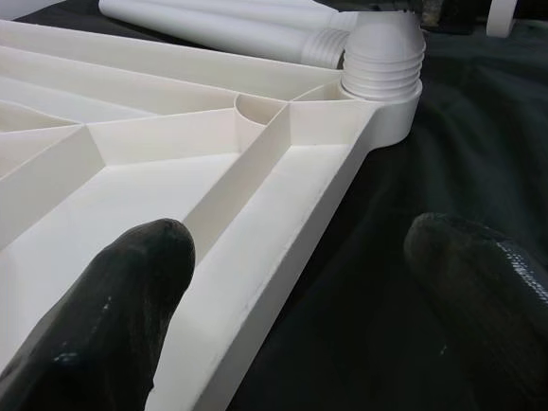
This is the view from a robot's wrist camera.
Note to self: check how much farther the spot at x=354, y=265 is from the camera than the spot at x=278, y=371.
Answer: Around 3.6 cm
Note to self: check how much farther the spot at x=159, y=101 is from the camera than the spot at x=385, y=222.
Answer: Around 8.0 cm
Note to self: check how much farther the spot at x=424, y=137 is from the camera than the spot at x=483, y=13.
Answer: Around 6.5 cm
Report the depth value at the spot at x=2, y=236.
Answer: Around 20.1 cm
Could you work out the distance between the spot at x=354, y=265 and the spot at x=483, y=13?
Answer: Around 14.0 cm
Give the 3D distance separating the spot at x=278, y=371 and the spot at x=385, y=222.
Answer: Around 9.7 cm
